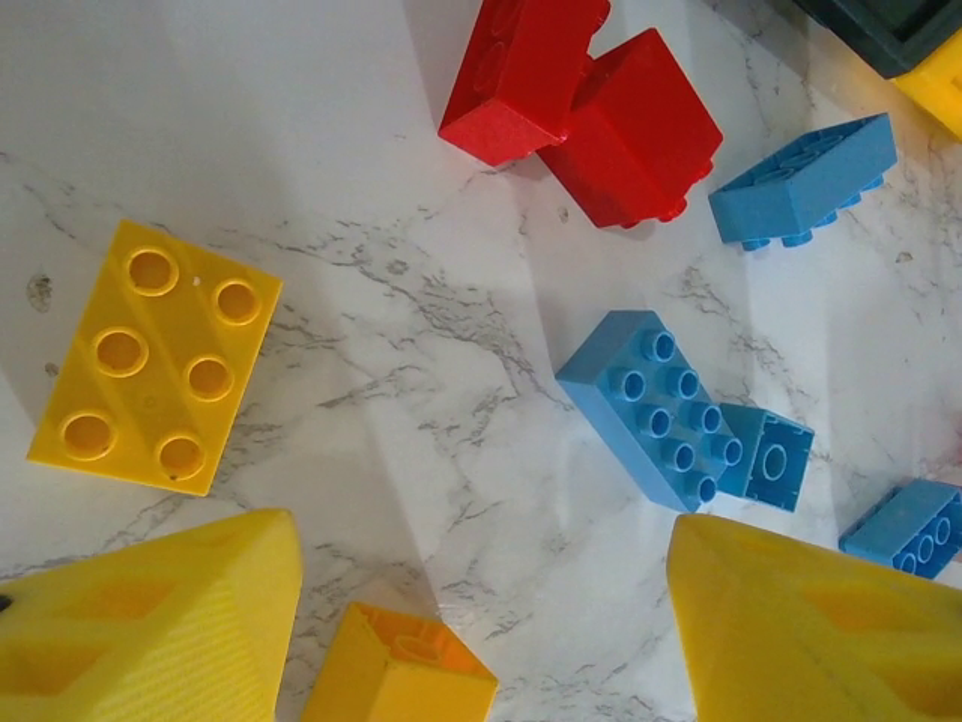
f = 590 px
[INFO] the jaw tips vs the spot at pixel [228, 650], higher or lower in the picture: higher
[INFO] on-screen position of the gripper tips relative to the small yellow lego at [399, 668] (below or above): above
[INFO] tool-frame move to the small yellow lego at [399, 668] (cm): left by 1.9; down by 5.2; forward by 1.1
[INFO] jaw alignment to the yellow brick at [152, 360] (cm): left by 6.4; up by 1.7
